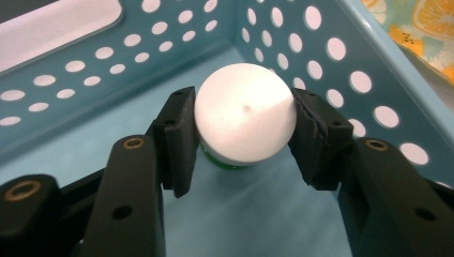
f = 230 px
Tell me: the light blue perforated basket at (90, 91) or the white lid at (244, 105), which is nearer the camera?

The white lid is in front.

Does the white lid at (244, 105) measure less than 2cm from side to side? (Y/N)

N.

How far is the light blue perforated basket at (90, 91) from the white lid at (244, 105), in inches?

That's roughly 3.8in.

